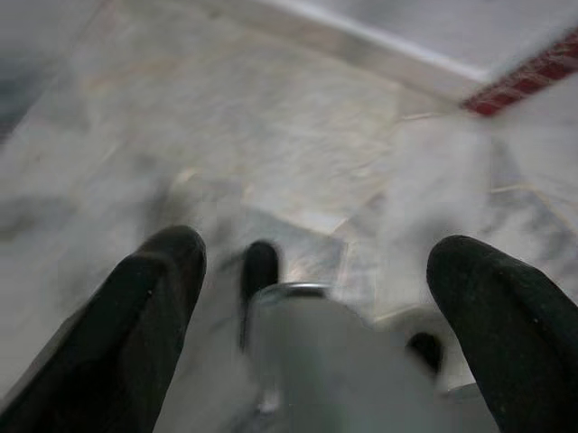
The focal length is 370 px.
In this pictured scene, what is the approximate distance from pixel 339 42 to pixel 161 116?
0.34 meters

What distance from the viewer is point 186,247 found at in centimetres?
8.8

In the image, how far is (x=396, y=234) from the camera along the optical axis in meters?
0.66

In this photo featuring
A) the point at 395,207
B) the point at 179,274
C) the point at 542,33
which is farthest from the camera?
the point at 395,207

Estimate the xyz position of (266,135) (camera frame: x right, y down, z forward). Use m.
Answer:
(-0.049, -0.147, 0.653)

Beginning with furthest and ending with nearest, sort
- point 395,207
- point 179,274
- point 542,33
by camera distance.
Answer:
1. point 395,207
2. point 542,33
3. point 179,274

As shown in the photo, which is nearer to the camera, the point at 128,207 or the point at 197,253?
the point at 197,253

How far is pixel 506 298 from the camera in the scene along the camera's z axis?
0.07 metres

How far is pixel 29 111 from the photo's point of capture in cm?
62.9

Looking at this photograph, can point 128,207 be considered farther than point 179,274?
Yes

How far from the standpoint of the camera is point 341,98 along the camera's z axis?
0.67 metres

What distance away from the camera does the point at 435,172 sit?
678 mm

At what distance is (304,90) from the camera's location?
0.67 meters

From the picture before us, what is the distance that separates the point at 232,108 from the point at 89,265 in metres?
0.36

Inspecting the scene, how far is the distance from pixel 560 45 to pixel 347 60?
32.2 centimetres

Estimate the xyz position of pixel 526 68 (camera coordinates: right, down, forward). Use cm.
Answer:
(35.2, -22.8, 55.5)

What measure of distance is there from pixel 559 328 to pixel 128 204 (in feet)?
2.14

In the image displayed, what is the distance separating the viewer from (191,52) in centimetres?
65.7

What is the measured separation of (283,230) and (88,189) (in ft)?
1.11

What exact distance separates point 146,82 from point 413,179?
0.51 meters

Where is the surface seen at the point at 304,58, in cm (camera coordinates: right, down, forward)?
(1.9, -29.3, 67.0)

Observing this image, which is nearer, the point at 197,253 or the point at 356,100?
the point at 197,253

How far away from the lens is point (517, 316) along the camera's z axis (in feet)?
0.22
